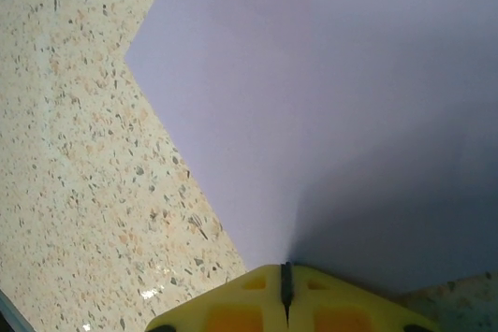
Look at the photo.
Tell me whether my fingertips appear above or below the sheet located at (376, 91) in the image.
The fingertips appear below the sheet located at (376, 91) in the image.
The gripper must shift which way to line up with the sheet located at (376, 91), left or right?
Right, no doubt.
